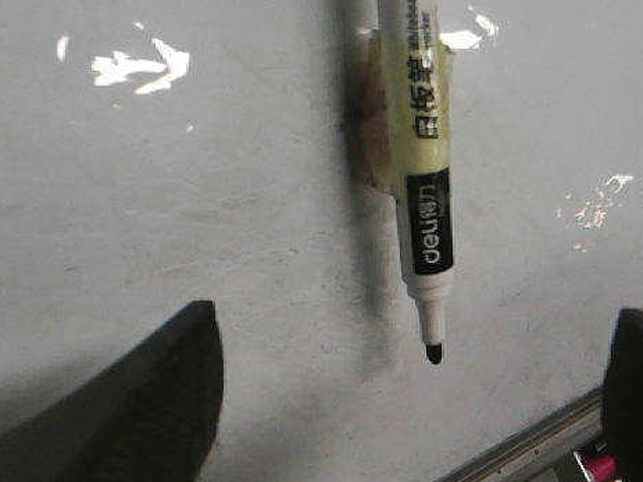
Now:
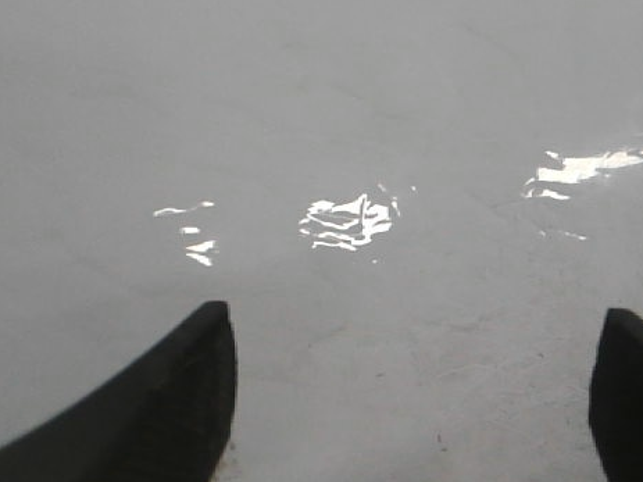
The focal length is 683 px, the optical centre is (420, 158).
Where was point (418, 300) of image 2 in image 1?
[138, 177]
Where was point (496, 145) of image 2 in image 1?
out of view
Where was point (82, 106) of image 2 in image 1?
out of view
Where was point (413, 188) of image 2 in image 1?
[143, 27]
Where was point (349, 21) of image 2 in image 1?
out of view
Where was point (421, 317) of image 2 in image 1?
[140, 199]
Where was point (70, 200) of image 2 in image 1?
out of view
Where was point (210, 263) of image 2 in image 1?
out of view
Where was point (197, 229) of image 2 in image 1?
out of view
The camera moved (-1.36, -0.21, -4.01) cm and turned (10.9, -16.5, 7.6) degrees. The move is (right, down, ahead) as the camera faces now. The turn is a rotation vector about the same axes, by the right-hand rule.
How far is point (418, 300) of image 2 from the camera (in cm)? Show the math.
Same point in image 1: (138, 177)
Lens distortion: small
With the camera's turn undone = (138, 177) rotated by (-10.9, 16.5, -7.6) degrees = (358, 327)
Disparity in x = 358 - 418 = -60 px
Pixels from centre = 358 - 420 = -62 px
Depth = (focal length * move right - pixels from centre * move ahead) / disparity = (683 * (-1.36) - (-62) * (-4.01)) / (-60) = (-928.88 - 248.62) / (-60) = -1177.5 / (-60) = 19.6 cm
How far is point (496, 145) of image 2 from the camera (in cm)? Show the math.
Same point in image 1: out of view, so can't triangulate
Estimated depth ≈ 21.3 cm
